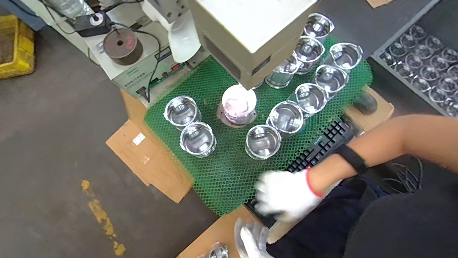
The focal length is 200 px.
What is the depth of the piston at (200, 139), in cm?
57.8
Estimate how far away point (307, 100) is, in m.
0.551
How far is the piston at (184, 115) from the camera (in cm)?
59.5
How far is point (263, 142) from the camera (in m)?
0.523
